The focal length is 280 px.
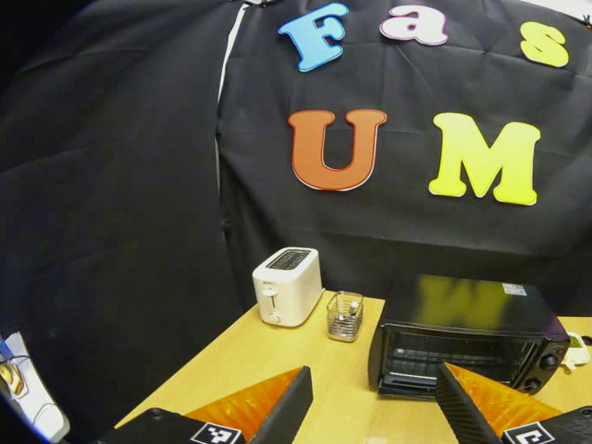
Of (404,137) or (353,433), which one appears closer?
(353,433)

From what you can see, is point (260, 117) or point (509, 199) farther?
point (260, 117)

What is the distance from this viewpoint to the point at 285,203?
89.9cm

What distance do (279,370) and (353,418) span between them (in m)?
0.186

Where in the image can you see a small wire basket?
(345, 317)

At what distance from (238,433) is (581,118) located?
3.350ft

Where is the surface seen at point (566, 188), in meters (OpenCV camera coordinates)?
(0.727, -0.142, 0.498)

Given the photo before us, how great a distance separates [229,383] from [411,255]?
0.617 meters

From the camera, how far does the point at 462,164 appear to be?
0.664 m

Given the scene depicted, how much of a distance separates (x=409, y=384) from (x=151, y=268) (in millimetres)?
769

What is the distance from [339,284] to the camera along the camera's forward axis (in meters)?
0.874

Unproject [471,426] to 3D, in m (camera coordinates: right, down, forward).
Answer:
(0.059, 0.088, 0.061)

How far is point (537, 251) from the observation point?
1.838 feet

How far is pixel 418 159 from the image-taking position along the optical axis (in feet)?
2.340

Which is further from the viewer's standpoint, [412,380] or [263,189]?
[263,189]

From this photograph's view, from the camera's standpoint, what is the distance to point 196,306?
35.47 inches

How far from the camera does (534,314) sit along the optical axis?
0.293 metres

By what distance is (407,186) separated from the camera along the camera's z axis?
0.738 metres
